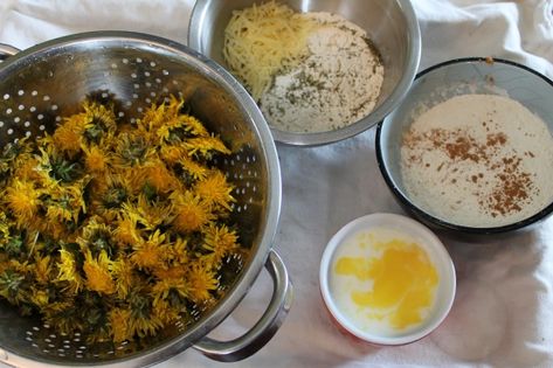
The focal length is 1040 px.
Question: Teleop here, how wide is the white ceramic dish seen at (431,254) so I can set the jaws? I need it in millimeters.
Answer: Just about 99 mm.

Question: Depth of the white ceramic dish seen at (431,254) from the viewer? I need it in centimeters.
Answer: Estimated at 79.2 cm.

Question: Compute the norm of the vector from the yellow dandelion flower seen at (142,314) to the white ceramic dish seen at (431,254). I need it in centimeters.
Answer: Just about 22.5 cm.

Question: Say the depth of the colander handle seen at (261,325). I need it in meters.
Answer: Roughly 0.693 m from the viewpoint.

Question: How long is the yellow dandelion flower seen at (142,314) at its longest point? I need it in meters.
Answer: Roughly 0.034 m at its longest.

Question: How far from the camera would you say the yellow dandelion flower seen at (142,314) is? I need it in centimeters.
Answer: The camera is 72.8 cm from the yellow dandelion flower seen at (142,314).

